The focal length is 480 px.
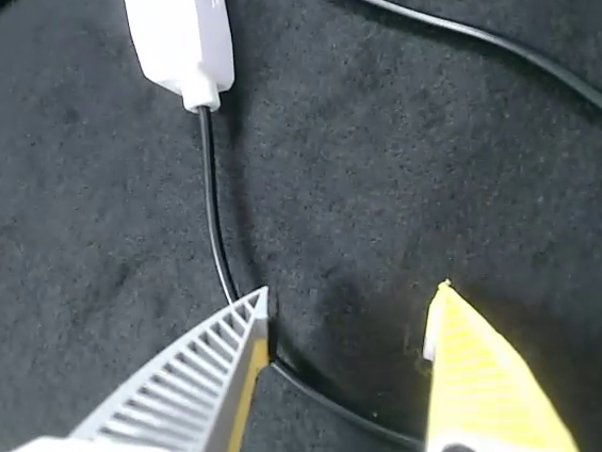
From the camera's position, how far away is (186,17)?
0.431 ft

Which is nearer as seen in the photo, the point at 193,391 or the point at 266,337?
the point at 193,391

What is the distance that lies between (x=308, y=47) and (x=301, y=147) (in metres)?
0.032

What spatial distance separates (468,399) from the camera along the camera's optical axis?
0.090 metres

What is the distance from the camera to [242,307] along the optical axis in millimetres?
119

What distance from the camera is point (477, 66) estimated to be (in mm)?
136

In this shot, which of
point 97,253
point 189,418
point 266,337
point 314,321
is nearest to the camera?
point 189,418

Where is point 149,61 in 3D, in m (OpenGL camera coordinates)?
(-0.042, 0.046, -0.135)

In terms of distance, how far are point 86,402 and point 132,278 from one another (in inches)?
1.69

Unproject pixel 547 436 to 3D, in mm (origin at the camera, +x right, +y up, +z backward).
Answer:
(40, -34, -79)

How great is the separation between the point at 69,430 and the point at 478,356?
0.132m

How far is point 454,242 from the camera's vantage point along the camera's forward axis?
13.2cm

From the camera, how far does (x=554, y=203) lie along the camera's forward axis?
126mm

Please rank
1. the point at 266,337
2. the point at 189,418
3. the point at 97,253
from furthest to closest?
the point at 97,253
the point at 266,337
the point at 189,418

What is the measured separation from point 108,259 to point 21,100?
0.071 m

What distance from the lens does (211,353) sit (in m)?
0.104

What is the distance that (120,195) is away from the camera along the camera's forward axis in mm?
162

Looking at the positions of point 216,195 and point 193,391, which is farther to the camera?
point 216,195

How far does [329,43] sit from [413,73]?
2.8cm

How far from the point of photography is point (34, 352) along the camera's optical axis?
0.164 metres

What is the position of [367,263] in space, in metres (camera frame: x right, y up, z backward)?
(0.019, -0.011, -0.137)

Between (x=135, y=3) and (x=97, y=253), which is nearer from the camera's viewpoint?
(x=135, y=3)
